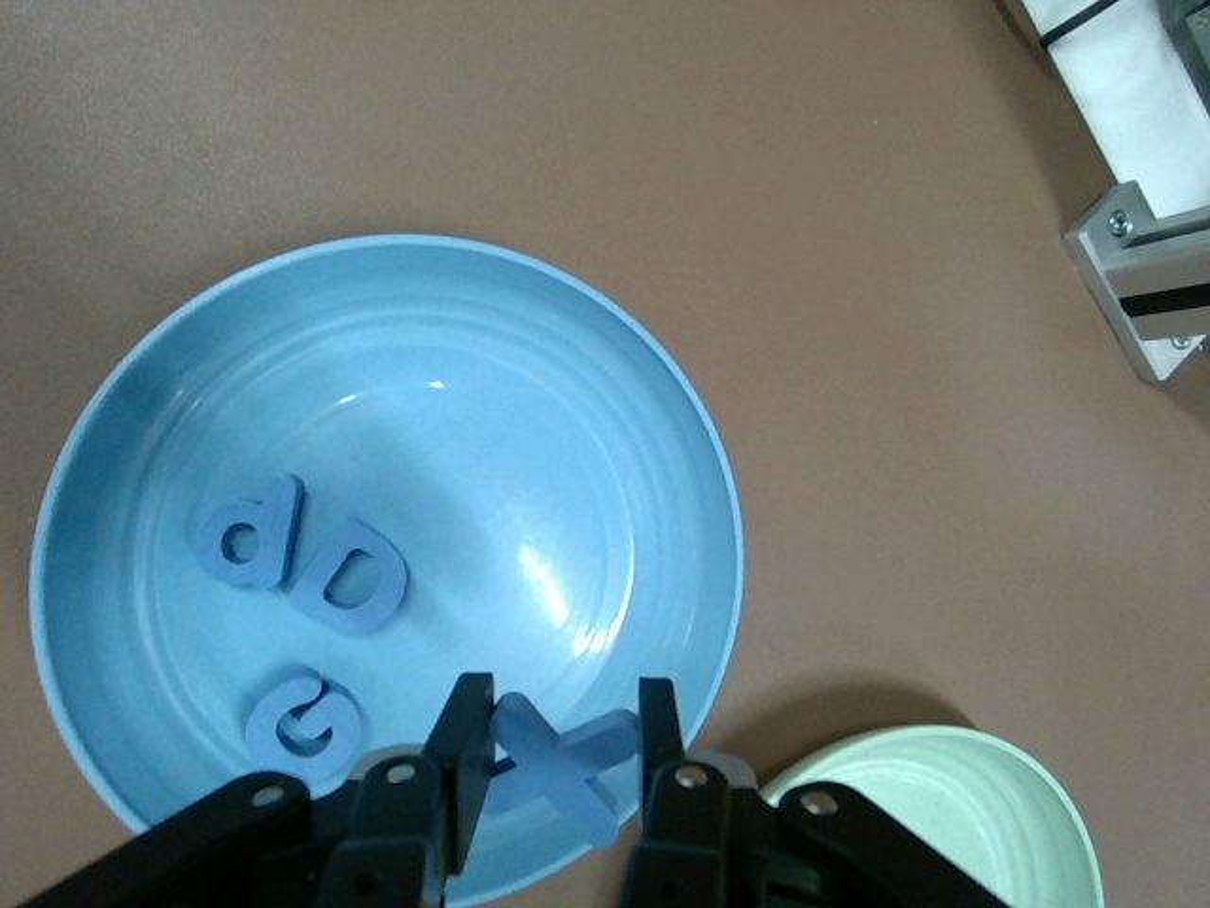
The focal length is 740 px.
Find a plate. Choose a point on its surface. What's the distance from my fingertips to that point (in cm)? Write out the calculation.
Where the fingertips would meet: pixel (564, 739), depth ≈ 16.4 cm
Plate: pixel (460, 401), depth ≈ 23.3 cm
Ahead = object depth − fingertip depth = 23.3 − 16.4 = 6.9 cm
Right of the fingertips ≈ -3.7 cm
Down from the fingertips ≈ -8.1 cm
Straight-line distance = √(ahead² + right² + down²) = √(6.9² + (-3.7)² + (-8.1)²) = 11.3 cm
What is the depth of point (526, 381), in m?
0.24
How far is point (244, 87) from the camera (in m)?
0.21
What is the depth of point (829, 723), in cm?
28.6
